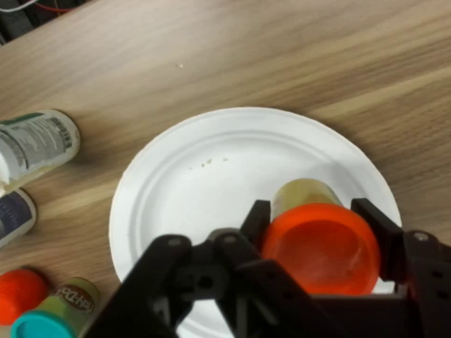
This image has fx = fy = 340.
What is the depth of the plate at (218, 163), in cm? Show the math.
True size ≈ 19.5 cm
Opposite edges: (111, 206), (366, 156)
Apparent size = √((366 − 111)² + (206 − 156)²) = 260 px
Distance = focal length × true size / apparent size = 340 × 19.5 / 260 = 25.5 cm
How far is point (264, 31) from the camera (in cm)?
22.6
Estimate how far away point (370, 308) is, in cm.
9.2
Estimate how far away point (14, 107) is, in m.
0.263
